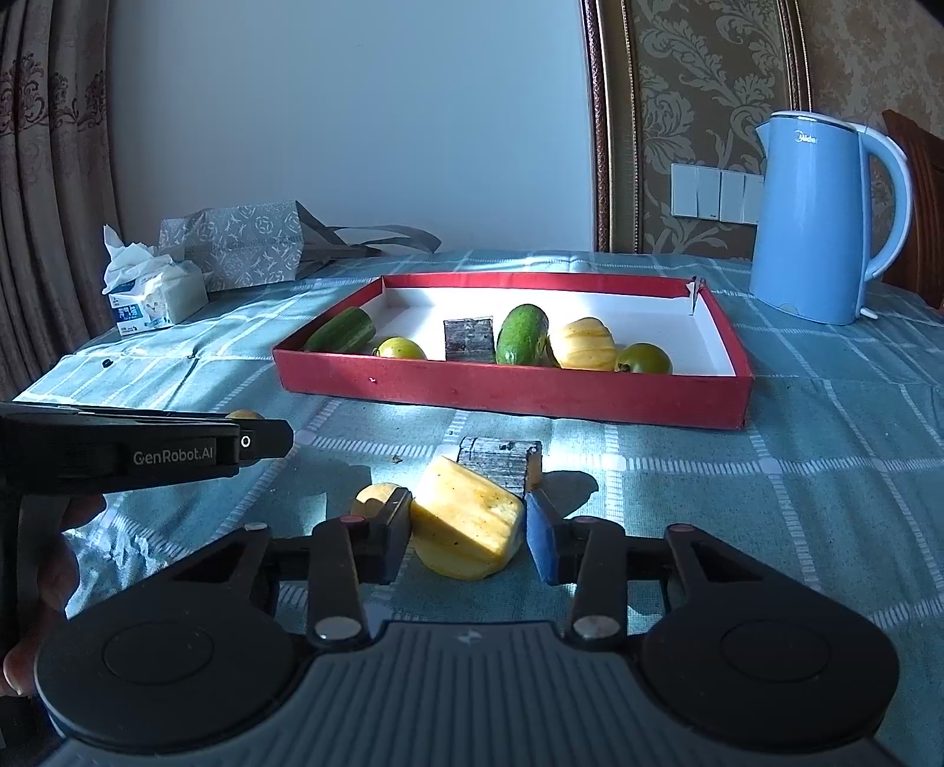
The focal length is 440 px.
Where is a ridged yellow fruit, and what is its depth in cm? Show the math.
Pixel: (582, 344)
Opposite edges: (549, 341), (615, 345)
Apparent size = √((615 - 549)² + (345 - 341)²) = 66 px
Real size ≈ 4.6 cm
Distance from the camera = focal length × real size / apparent size = 440 × 4.6 / 66 = 30.7 cm
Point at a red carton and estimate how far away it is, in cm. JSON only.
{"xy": [706, 392], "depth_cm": 21.4}
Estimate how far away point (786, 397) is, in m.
0.25
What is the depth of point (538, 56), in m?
0.58
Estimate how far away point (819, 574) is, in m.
0.13
